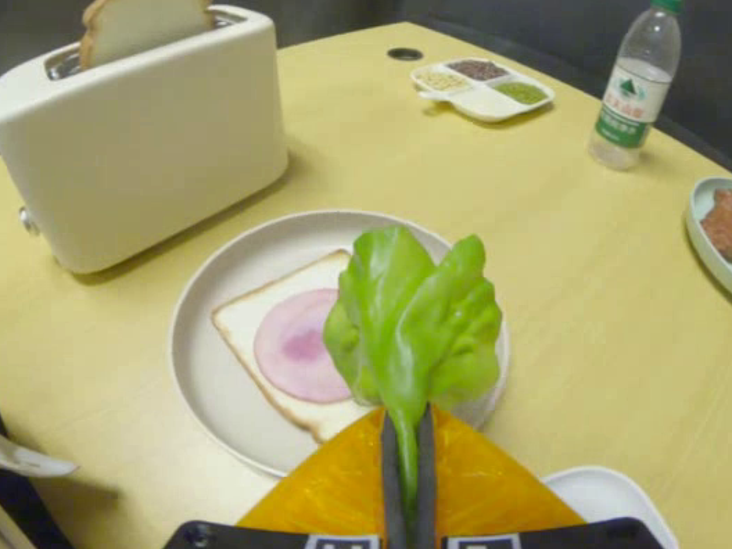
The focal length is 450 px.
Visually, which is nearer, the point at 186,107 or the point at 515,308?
the point at 186,107

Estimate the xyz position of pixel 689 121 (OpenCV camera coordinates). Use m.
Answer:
(0.490, -0.262, 0.526)

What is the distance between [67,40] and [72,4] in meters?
0.078

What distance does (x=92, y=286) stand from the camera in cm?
32.5

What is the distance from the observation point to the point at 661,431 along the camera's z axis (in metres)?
0.247

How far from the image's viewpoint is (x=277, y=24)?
0.813 m

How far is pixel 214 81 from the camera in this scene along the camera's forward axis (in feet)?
0.909

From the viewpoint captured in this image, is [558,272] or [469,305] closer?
[469,305]

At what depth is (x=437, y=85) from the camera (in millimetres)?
515

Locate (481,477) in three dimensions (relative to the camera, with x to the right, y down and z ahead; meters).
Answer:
(0.027, 0.058, 0.100)

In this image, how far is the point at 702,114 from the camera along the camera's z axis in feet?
1.644

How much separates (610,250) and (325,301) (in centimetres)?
25.5

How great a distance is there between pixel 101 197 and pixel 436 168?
0.995ft

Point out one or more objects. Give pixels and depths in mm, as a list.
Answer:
- bread (243, 319): 272 mm

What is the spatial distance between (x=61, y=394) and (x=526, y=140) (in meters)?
0.526

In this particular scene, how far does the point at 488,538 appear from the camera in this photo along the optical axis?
69 millimetres

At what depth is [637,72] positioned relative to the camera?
1.119ft

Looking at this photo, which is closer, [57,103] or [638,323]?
[57,103]
